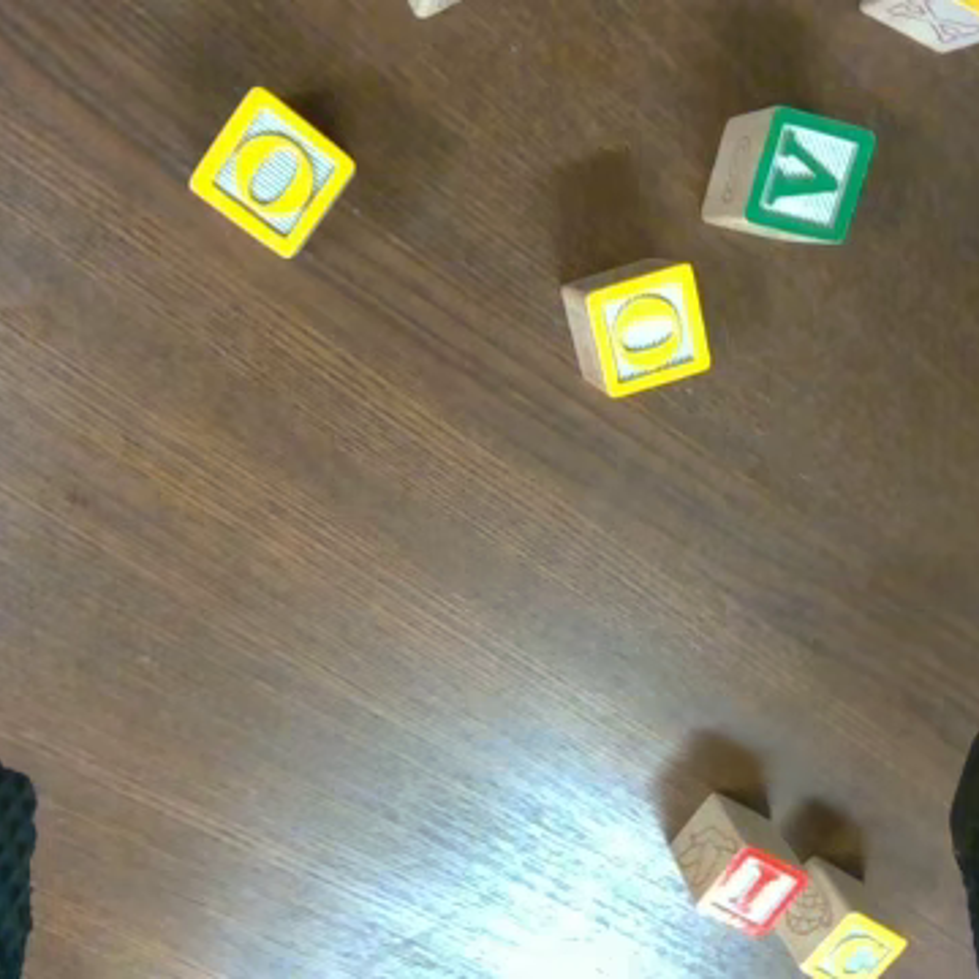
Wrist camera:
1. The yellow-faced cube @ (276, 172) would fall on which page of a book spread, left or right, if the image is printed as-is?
left
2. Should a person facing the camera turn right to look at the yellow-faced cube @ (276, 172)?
yes
